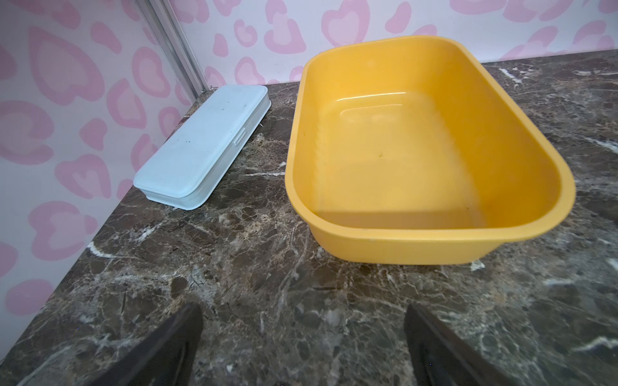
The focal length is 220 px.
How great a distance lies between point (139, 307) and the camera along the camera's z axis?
0.594 ft

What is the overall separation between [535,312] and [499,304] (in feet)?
0.062

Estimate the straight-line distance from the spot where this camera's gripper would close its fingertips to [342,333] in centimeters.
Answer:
7.1

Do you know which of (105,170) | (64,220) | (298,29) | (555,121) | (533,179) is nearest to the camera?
(533,179)

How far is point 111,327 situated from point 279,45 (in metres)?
0.394

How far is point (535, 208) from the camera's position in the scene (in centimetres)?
12.7

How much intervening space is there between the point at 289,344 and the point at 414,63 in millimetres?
302

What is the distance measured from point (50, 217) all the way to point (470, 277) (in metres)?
0.411

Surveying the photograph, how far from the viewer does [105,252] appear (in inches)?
8.68

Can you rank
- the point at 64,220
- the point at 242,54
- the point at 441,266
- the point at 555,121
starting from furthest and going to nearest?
the point at 242,54 > the point at 64,220 > the point at 555,121 > the point at 441,266

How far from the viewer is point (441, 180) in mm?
206

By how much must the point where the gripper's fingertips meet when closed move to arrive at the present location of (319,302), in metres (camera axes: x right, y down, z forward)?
(0.012, 0.027, 0.066)

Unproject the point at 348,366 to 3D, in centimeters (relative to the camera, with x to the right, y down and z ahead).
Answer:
(2.9, 10.3, 13.6)

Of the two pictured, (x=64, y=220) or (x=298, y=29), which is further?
(x=298, y=29)

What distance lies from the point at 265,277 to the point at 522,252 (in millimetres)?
196

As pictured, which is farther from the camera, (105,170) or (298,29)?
(298,29)

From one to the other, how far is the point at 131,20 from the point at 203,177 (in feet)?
0.954

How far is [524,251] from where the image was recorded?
159 mm

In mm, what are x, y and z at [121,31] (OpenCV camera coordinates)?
(-261, -216, 311)

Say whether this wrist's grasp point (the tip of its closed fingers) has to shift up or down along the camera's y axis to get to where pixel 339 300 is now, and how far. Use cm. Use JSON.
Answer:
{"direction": "down", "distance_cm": 2.5}

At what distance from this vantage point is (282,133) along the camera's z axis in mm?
292

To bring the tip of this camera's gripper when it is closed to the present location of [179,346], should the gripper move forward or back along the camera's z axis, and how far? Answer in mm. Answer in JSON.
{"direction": "back", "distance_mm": 18}

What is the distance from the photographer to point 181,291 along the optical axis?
183 mm

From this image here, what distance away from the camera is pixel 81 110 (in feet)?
0.880

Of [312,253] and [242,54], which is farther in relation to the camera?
[242,54]

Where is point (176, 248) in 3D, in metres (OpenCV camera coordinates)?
(-0.122, 0.052, 0.210)

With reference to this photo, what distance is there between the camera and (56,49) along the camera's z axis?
0.807 feet
